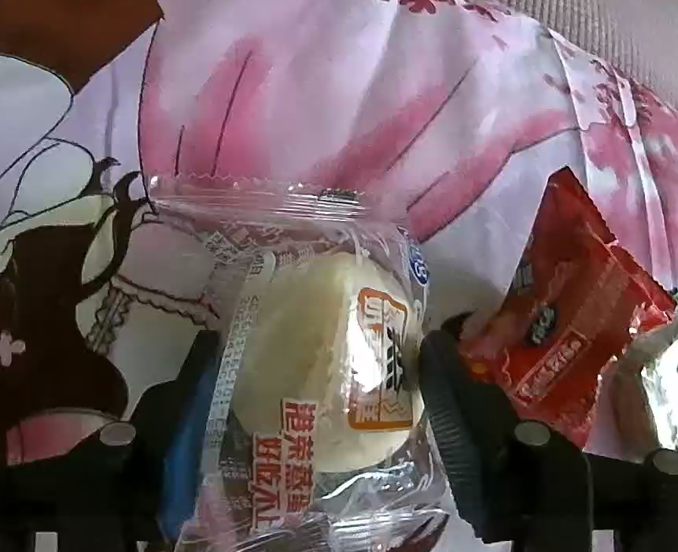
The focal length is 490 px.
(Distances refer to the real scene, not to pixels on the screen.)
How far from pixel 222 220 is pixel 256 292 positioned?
32 millimetres

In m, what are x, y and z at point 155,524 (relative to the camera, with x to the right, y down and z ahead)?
(-0.028, 0.040, 0.066)

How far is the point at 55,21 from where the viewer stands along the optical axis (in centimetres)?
14.4

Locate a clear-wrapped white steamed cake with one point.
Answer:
(321,363)

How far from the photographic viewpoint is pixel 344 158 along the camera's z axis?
0.168m

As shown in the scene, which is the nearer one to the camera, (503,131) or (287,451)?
(287,451)

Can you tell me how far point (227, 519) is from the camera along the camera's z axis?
95mm

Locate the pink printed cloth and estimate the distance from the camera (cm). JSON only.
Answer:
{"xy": [289, 56], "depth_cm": 17.3}

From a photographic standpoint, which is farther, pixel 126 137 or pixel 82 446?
pixel 126 137

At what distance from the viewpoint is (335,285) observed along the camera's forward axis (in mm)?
98

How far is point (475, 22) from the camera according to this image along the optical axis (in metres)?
0.221

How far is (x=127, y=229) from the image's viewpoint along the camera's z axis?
133mm

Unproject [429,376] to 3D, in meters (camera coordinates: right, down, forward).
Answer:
(0.020, 0.023, 0.105)

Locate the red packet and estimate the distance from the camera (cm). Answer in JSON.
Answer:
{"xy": [565, 308], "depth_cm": 12.2}

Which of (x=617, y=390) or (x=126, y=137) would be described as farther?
(x=617, y=390)

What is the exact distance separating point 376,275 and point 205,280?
0.186 feet

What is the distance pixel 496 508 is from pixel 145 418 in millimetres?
64

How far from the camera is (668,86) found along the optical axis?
30.0cm

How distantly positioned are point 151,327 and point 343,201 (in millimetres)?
64

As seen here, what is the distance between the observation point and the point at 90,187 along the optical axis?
13.1 centimetres
